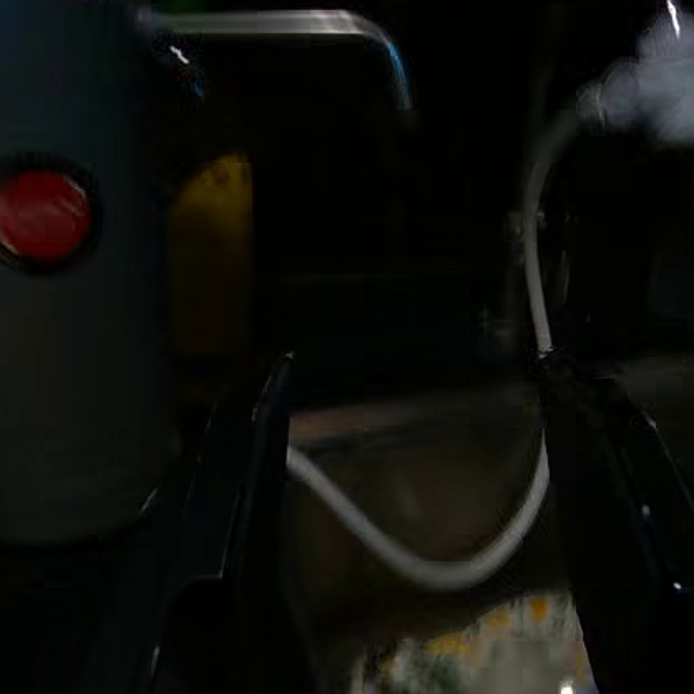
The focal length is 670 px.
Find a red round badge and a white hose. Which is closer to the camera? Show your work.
Red round badge: pixel (40, 216), depth ≈ 26.3 cm
White hose: pixel (442, 576), depth ≈ 48.1 cm
Comparison: 26.3 < 48.1
Answer: red round badge
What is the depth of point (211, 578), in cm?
6.4
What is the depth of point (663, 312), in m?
0.663
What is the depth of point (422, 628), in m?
0.505
